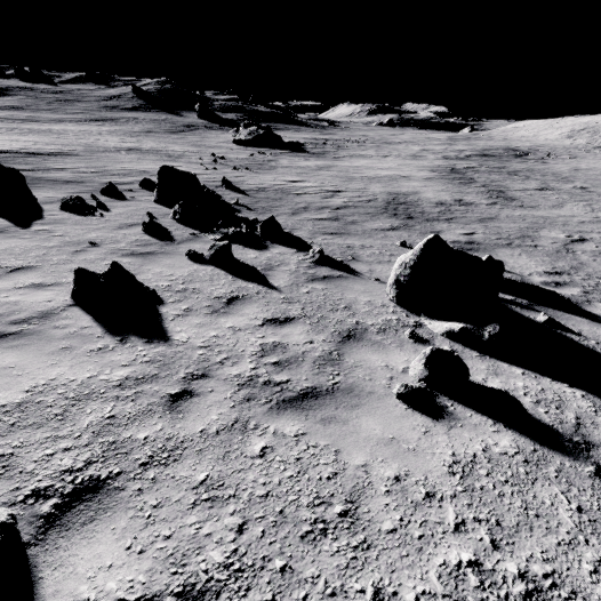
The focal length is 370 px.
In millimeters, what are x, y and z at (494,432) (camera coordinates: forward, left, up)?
(3862, -1992, -1371)

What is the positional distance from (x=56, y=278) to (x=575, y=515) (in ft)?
25.3

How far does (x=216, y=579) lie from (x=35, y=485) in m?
1.55

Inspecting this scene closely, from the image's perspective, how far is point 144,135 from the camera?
43.0 m

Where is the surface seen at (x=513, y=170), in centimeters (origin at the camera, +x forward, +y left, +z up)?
(3246, -1789, 1089)

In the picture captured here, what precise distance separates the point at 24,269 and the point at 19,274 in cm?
31

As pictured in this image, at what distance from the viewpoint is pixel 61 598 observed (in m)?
1.93

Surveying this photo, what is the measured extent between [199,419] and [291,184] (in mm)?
17932

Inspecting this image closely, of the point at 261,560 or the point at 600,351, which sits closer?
the point at 261,560

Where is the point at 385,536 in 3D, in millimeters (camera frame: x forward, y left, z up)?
(2593, -603, -1687)

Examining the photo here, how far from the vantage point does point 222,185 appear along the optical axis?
17398mm

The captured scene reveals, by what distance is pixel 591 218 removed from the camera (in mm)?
16888

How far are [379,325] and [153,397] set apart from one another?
3.74m

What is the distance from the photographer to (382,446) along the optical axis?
11.3 ft

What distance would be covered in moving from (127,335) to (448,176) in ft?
89.7

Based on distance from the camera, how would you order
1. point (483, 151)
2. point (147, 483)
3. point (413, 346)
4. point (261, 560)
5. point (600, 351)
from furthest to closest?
point (483, 151) → point (600, 351) → point (413, 346) → point (147, 483) → point (261, 560)

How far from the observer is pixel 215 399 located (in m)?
3.77

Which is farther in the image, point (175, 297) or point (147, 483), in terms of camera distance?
point (175, 297)

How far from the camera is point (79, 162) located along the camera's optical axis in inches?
808

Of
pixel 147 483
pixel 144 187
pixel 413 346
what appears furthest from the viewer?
pixel 144 187

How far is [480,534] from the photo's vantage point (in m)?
2.72

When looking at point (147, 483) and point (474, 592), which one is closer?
point (474, 592)

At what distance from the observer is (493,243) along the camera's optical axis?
474 inches
